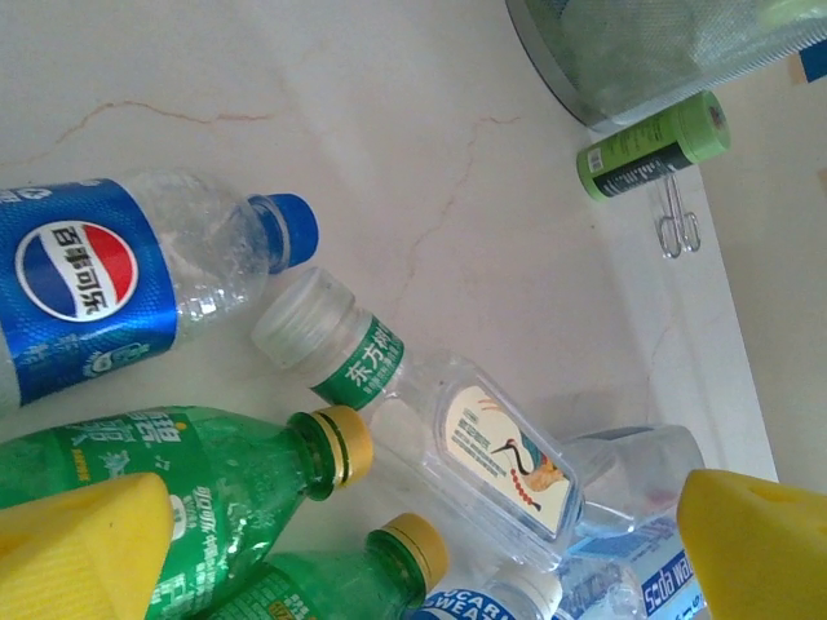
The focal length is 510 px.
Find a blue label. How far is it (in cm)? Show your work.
Pixel: (87, 297)
Edge pixels: (55, 185), (103, 372)
Size in the image = sqrt((103 - 55)^2 + (372 - 185)^2) = 193 px
Real size ≈ 5.2 cm
Depth = focal length * real size / size in the image = 510 * 5.2 / 193 = 13.7 cm
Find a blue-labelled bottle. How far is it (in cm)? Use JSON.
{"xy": [119, 268], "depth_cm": 13.5}
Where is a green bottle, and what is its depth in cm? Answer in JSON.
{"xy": [237, 472], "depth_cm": 14.1}
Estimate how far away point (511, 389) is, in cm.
31.6
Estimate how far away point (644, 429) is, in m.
0.328
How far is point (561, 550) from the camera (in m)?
0.220
